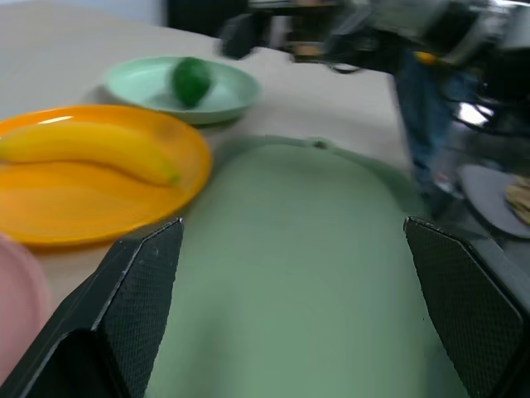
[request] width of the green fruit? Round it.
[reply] 5 centimeters
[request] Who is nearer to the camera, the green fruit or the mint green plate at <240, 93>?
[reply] The green fruit
